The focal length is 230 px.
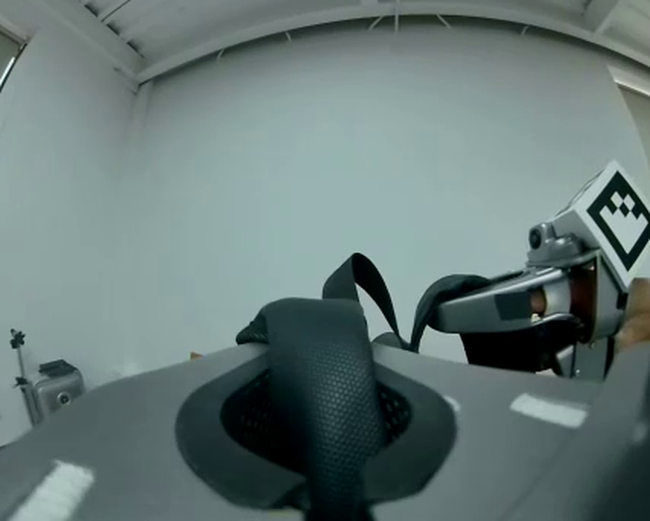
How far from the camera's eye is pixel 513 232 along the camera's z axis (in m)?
1.013

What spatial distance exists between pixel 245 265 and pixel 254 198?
0.379 metres

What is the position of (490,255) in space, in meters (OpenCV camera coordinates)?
(0.839, -0.005, 1.033)

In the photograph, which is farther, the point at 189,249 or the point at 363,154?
the point at 189,249

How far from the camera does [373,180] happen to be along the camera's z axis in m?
1.119

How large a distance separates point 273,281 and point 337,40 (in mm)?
1625

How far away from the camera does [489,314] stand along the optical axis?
5.58 inches

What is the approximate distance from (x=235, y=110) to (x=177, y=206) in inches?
29.28

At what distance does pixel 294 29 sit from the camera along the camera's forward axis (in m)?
1.172

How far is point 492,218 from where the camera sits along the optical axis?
3.379 ft

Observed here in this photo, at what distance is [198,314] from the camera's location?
4.164ft

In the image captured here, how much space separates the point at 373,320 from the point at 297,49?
5.828 feet

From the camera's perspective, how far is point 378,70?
109.5cm

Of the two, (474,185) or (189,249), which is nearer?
(474,185)

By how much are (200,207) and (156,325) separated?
853 millimetres

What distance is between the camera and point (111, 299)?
4.378ft

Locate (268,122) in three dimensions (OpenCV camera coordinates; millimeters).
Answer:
(-340, -828, 1205)

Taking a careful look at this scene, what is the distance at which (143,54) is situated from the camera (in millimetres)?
1146

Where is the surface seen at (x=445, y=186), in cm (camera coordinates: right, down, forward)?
(62.2, -36.4, 106.4)

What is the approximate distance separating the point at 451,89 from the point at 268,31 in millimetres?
1264

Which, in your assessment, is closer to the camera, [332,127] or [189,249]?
[332,127]
